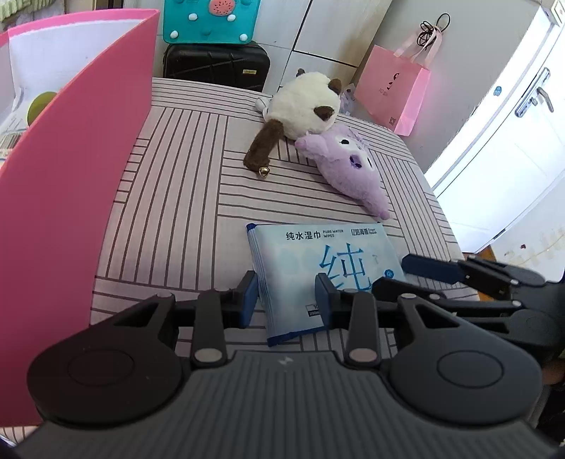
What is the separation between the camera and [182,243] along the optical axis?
169 millimetres

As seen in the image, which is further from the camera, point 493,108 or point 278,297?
point 493,108

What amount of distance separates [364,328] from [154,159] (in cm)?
20.5

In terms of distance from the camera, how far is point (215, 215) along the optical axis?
19.1cm

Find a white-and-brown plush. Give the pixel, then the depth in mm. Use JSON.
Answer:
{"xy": [303, 105], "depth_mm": 236}

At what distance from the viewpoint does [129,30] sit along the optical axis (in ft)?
0.373

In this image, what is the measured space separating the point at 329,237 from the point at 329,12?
3.446 feet

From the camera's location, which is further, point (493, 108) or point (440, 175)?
point (440, 175)

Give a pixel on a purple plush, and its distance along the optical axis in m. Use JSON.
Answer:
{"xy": [353, 165], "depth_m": 0.227}

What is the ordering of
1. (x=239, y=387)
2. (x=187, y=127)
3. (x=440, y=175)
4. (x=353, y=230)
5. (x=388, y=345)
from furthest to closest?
(x=440, y=175), (x=187, y=127), (x=353, y=230), (x=388, y=345), (x=239, y=387)

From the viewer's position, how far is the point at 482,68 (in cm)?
50.4

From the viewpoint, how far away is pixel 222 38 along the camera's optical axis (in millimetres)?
685

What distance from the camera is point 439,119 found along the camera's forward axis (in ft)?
2.252

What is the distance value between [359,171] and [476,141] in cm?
71.4

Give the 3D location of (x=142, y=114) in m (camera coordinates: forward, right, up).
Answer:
(0.210, -0.134, 0.098)

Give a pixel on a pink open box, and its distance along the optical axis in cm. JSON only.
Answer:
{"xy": [71, 176], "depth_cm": 9.2}

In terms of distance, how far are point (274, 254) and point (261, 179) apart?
0.260ft

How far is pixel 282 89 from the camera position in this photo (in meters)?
0.248

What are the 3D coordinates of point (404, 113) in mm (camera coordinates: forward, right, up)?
(754, 395, 341)

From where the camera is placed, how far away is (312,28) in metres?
0.867

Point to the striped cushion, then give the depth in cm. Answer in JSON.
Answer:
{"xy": [176, 197], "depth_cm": 18.9}
